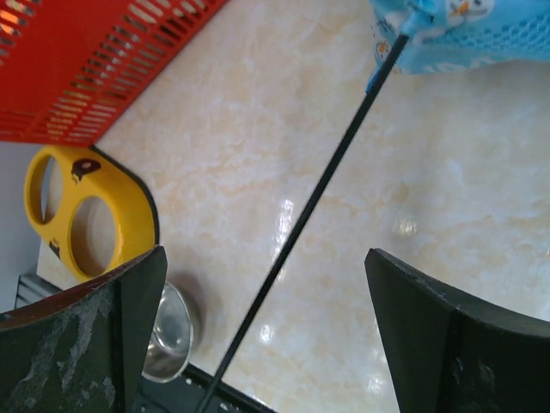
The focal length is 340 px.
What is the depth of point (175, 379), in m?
0.47
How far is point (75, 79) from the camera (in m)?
0.45
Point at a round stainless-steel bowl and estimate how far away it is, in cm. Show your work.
Pixel: (174, 335)
Endpoints: (162, 382), (185, 294)
Span in the image = √((185 - 162)² + (382 - 294)²) = 91 px
Physical span ≈ 12.2 cm
Distance from the camera = focal length × physical span / span in the image = 340 × 12.2 / 91 = 45.6 cm
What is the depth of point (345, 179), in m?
0.37
